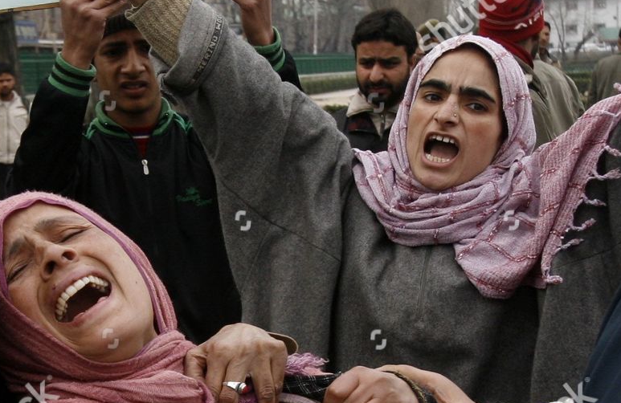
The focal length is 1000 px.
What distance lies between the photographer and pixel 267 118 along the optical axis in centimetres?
258

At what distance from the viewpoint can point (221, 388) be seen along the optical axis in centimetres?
191

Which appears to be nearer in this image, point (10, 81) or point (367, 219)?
point (367, 219)

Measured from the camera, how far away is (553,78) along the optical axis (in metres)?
5.99

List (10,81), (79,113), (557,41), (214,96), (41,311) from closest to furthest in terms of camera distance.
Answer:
(41,311)
(214,96)
(79,113)
(10,81)
(557,41)

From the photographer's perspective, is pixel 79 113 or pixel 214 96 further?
pixel 79 113

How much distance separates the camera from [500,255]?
255 centimetres

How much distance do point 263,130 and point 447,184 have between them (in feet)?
1.73

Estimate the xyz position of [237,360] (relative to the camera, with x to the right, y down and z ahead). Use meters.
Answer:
(-0.14, 0.31, 1.96)

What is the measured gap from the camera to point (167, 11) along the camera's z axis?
246cm

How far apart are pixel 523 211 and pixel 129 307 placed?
1185 mm

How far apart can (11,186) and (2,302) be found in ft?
4.65

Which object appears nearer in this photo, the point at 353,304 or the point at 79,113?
the point at 353,304

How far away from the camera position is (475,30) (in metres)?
5.73

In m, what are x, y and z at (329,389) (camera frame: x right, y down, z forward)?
(0.04, 0.37, 1.94)

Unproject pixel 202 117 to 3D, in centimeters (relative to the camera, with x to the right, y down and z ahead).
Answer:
(-28, -22, 257)

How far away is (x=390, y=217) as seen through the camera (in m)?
2.69

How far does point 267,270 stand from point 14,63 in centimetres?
1258

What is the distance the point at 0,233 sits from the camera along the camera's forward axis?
77.6 inches

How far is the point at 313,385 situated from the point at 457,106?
102 centimetres

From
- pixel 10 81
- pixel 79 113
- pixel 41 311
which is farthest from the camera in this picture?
pixel 10 81

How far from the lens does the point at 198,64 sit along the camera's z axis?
243cm

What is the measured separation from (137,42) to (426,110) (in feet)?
4.68
